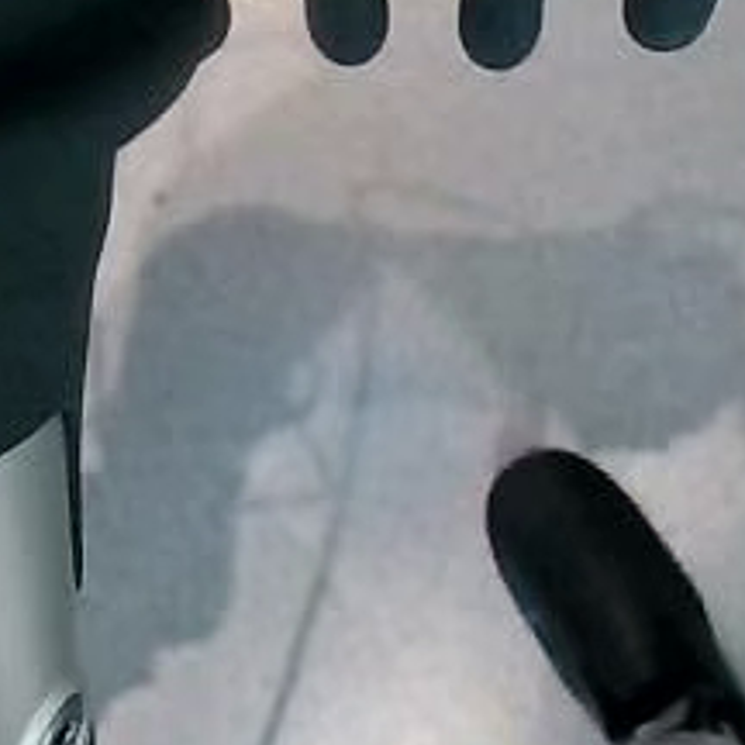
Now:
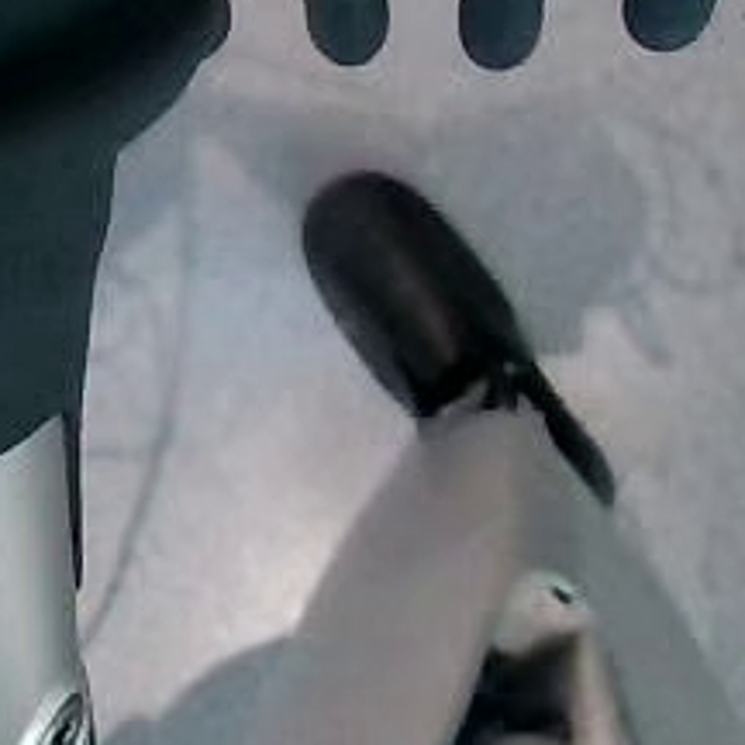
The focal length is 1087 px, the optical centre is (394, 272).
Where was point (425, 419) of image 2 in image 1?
[619, 739]
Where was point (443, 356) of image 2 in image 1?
[637, 671]
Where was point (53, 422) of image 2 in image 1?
on the gripper
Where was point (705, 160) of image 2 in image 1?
out of view
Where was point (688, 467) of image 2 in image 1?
out of view
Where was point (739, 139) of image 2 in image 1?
out of view
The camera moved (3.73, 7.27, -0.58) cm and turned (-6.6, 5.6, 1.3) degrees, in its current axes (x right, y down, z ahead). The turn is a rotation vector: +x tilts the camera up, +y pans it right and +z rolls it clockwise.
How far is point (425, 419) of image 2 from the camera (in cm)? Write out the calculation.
In image 1: (619, 739)
Lens distortion: small
Without the rotation = (619, 739) rotated by (6.6, -5.6, -1.3) degrees = (512, 588)
Shift in y = 588 - 419 = 169 px
Pixels from centre = 588 - 272 = 316 px
Depth = (focal length * move down - pixels from centre * move ahead) / shift = (1087 * 7.27 - 316 * (-0.58)) / 169 = (7902.49 - (-183.28)) / 169 = 8085.77 / 169 = 47.8 cm
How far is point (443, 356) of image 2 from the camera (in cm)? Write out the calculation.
In image 1: (637, 671)
Lens distortion: small
Without the rotation = (637, 671) rotated by (6.6, -5.6, -1.3) degrees = (528, 525)
Shift in y = 525 - 356 = 169 px
Pixels from centre = 525 - 272 = 253 px
Depth = (focal length * move down - pixels from centre * move ahead) / shift = (1087 * 7.27 - 253 * (-0.58)) / 169 = (7902.49 - (-146.74)) / 169 = 8049.23 / 169 = 47.6 cm
